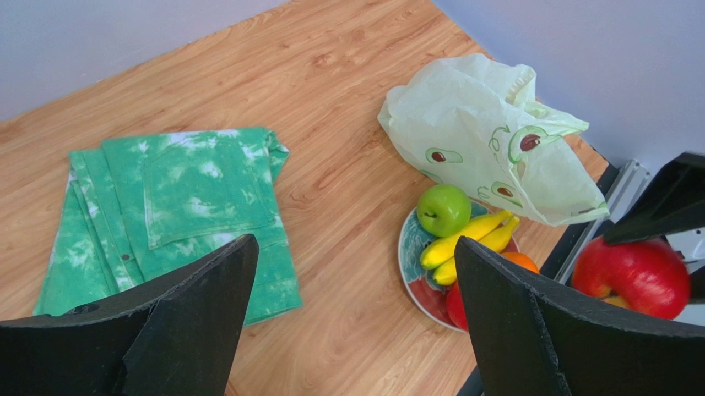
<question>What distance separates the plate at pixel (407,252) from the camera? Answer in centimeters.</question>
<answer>54.8</answer>
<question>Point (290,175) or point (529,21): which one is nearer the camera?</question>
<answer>point (290,175)</answer>
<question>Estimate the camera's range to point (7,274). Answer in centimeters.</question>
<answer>41.9</answer>
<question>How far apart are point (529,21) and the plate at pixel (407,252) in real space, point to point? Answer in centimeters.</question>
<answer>59.4</answer>
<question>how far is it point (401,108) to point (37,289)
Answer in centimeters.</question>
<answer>51.6</answer>
